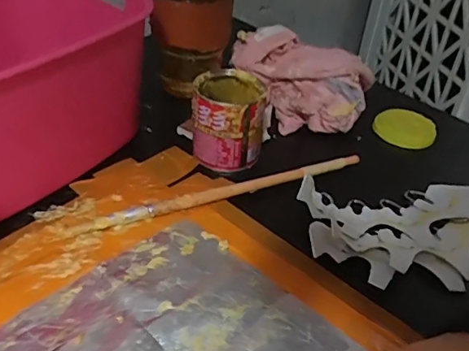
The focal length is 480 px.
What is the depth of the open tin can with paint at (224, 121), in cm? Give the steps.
Opposite edges: (229, 68), (229, 172)
Real span ≈ 9.6 cm
Span in the image = 172 - 68 = 104 px
Distance = focal length * real span / span in the image = 480 * 9.6 / 104 = 44.3 cm
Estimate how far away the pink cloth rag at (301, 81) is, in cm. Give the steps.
Opposite edges: (232, 65), (367, 66)
Real span ≈ 14.2 cm
Span in the image = sqrt((367 - 232)^2 + (66 - 65)^2) = 135 px
Distance = focal length * real span / span in the image = 480 * 14.2 / 135 = 50.5 cm
